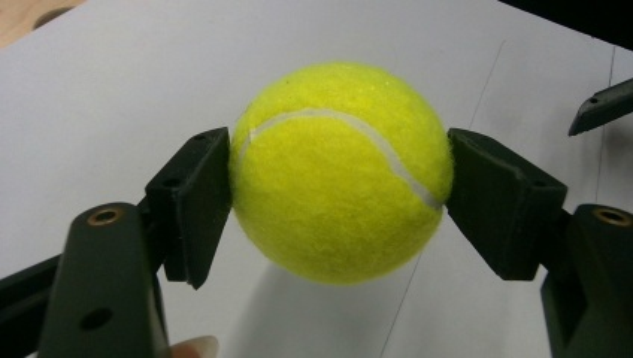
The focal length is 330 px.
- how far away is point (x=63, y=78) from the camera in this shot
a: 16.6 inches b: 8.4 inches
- b
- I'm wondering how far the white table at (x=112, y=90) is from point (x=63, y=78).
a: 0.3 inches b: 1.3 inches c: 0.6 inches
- b
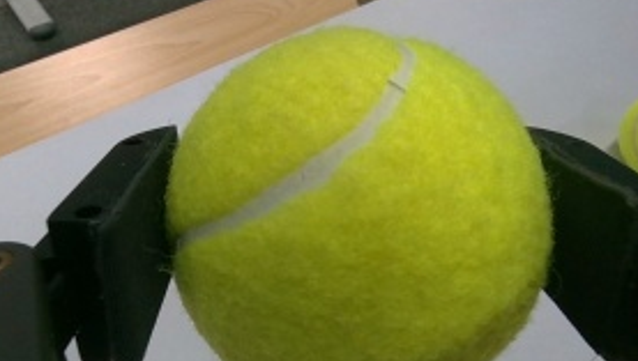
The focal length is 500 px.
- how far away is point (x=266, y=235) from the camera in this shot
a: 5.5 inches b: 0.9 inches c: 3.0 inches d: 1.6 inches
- c
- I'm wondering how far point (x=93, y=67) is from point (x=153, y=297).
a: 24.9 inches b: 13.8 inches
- b
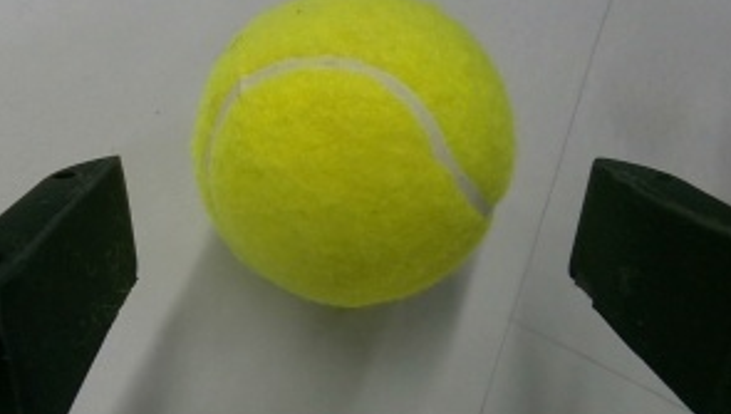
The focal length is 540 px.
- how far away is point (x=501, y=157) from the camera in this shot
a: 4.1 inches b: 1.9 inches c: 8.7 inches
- a
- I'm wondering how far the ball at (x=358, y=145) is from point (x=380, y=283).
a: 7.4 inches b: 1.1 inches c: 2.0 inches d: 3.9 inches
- b
